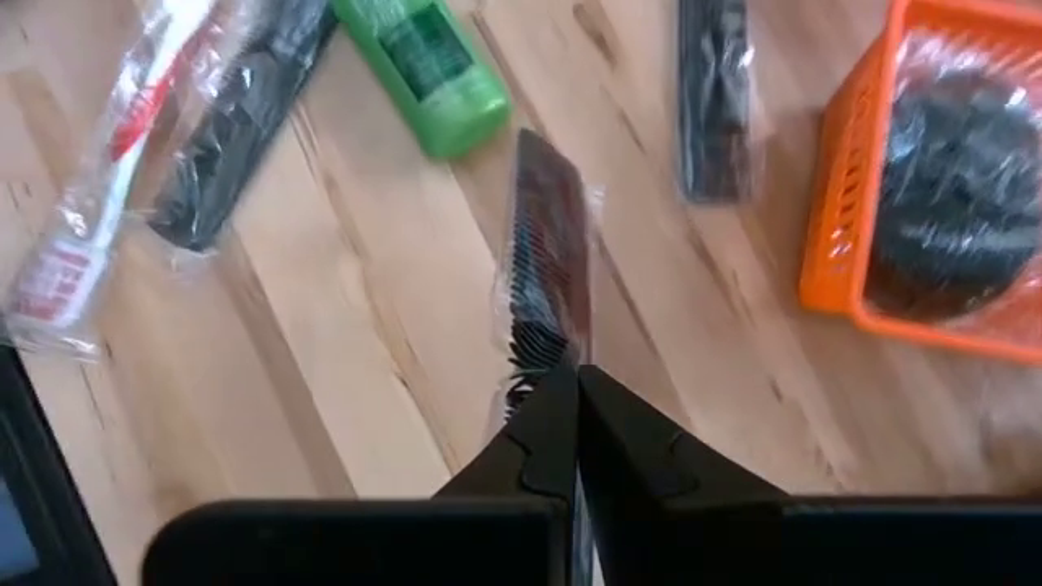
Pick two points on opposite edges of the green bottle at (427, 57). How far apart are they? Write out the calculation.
Real span ≈ 3.6 cm
Edge pixels: (384, 86), (464, 34)
Span in pixels = √((464 − 384)² + (86 − 34)²) = 95 px
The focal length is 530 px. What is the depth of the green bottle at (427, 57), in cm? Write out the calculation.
Depth = focal length × real span ÷ span in pixels = 530 × 3.6 ÷ 95 = 20.1 cm
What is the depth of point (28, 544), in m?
0.196
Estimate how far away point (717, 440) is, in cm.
21.8
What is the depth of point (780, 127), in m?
0.229
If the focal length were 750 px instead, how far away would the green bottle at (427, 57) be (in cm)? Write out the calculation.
Depth = focal length × real span ÷ span in pixels = 750 × 3.6 ÷ 95 = 28.4 cm
